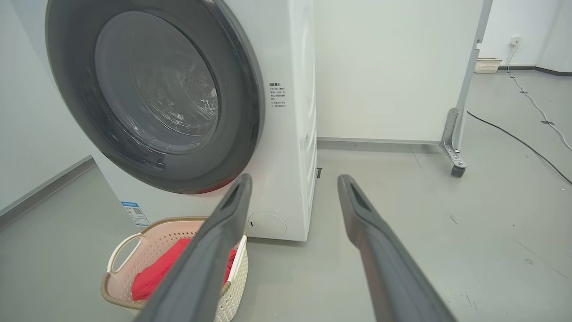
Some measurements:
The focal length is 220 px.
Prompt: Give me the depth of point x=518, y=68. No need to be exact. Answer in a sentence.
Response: Along the camera's viewing axis, point x=518, y=68 is 2.33 m out.

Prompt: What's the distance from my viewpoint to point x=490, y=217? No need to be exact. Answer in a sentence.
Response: Point x=490, y=217 lies at roughly 0.66 m from the camera.

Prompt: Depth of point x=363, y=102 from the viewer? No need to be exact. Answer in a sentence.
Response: The distance between the lens and point x=363, y=102 is 0.93 m.

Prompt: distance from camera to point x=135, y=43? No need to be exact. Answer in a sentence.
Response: In this image, the depth of point x=135, y=43 is roughly 0.42 m.

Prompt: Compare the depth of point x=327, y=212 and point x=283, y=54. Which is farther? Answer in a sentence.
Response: Measured from the camera, the farther of point x=327, y=212 and point x=283, y=54 is point x=327, y=212.

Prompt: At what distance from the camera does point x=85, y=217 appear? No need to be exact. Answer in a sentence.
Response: From where the picture was taken, point x=85, y=217 is about 0.80 m away.

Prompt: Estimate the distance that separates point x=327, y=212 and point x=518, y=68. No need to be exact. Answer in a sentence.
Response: In the real scene, point x=327, y=212 and point x=518, y=68 are separated by 3.17 m, point to point.

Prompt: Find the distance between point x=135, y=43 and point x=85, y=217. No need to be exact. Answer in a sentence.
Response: The estimated distance from point x=85, y=217 to point x=135, y=43 is 0.74 m.

